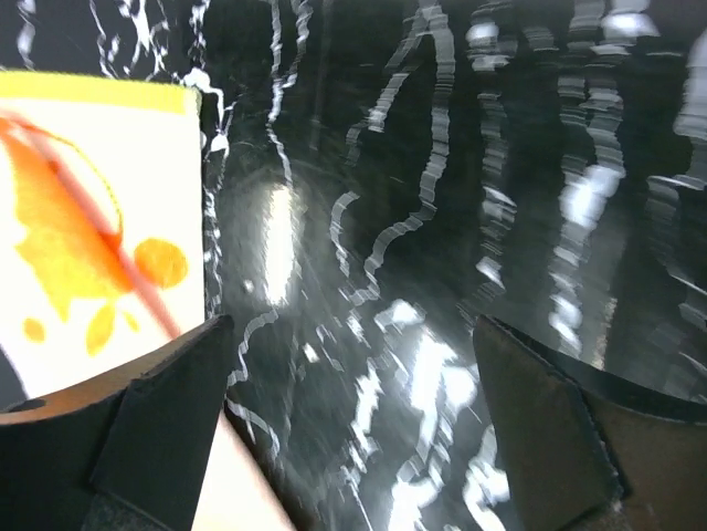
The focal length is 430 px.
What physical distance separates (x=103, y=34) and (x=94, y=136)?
0.05 m

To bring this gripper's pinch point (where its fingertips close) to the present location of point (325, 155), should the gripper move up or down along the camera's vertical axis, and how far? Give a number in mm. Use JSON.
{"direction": "up", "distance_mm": 74}

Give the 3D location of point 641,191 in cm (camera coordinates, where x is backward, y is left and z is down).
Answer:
(-18.7, -12.4, -3.4)

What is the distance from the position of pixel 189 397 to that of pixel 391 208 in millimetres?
129

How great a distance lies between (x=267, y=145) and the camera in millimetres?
210

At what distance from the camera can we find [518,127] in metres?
0.19

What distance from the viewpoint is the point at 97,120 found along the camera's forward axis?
0.721 feet

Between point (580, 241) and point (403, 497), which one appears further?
point (403, 497)

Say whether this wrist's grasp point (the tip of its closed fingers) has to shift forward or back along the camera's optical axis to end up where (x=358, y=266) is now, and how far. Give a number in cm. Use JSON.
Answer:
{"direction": "forward", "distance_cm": 6.8}

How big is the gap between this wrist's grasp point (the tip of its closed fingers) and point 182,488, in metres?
0.07

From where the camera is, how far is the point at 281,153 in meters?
0.21

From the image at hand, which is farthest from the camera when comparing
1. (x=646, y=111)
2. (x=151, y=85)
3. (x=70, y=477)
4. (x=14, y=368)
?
(x=14, y=368)

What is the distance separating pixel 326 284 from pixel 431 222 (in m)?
0.06

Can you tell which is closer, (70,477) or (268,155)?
(70,477)

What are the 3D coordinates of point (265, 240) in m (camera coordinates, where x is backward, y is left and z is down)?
(-0.222, 0.047, -0.015)

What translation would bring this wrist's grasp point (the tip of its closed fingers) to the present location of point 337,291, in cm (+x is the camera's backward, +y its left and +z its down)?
(-7.3, 0.9, -0.9)

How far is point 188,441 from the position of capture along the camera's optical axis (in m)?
0.11

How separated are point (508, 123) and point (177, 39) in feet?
0.53

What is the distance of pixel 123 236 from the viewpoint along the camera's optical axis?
0.23 m

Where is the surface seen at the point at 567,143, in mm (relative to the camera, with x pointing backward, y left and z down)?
(-187, -91, -55)

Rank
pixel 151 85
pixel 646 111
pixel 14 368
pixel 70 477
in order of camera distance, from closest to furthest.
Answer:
pixel 70 477 < pixel 646 111 < pixel 151 85 < pixel 14 368

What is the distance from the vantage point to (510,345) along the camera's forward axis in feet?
0.38

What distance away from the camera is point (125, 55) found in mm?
211

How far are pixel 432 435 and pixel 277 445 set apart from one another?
0.09 metres

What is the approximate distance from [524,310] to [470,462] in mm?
91

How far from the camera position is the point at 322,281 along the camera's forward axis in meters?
0.22

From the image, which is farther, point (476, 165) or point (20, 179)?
point (20, 179)
